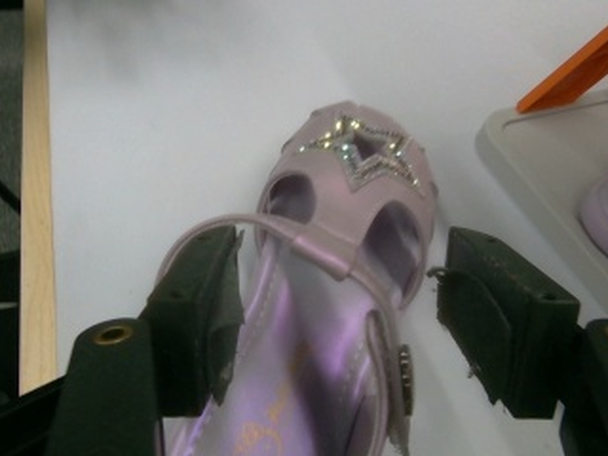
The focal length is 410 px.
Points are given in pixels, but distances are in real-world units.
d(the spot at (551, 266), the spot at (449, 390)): 3.2 in.
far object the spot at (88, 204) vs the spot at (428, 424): The spot at (88, 204).
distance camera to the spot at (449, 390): 6.0 in.
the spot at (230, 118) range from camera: 8.8 in.
